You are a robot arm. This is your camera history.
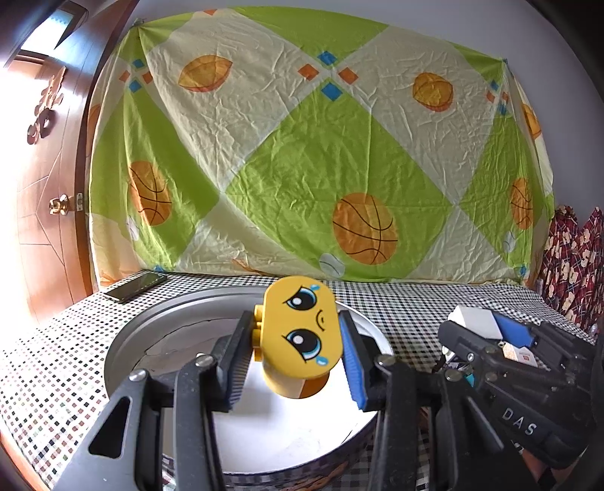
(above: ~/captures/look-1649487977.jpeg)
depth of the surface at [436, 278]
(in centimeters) I'd say 51.3 centimeters.
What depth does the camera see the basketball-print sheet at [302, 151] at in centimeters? I'd say 43.5 centimeters.
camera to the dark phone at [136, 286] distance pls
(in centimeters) About 41.5 centimeters.
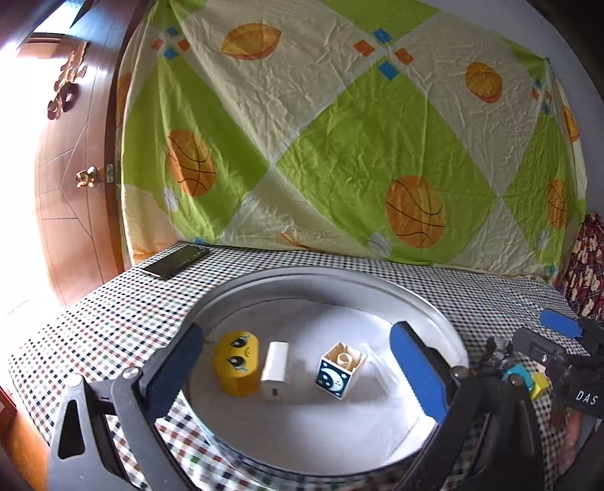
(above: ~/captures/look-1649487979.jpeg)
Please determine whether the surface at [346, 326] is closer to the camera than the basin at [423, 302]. no
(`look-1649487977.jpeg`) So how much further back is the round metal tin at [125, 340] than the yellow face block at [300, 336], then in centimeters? Roughly 7.7 centimeters farther from the camera.
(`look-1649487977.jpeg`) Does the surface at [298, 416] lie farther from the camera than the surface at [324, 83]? no
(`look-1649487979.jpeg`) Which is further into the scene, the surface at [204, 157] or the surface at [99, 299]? The surface at [204, 157] is more distant.
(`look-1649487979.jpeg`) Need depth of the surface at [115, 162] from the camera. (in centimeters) Maybe 46.1 centimeters.
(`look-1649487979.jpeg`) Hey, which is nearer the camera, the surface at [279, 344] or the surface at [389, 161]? It looks like the surface at [279, 344] is nearer.
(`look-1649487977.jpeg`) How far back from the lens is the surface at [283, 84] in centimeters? Around 39.7 centimeters.
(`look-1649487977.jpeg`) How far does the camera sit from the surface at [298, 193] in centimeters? About 46.1 centimeters from the camera.
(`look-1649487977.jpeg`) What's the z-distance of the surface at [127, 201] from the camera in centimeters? Approximately 46.3 centimeters.
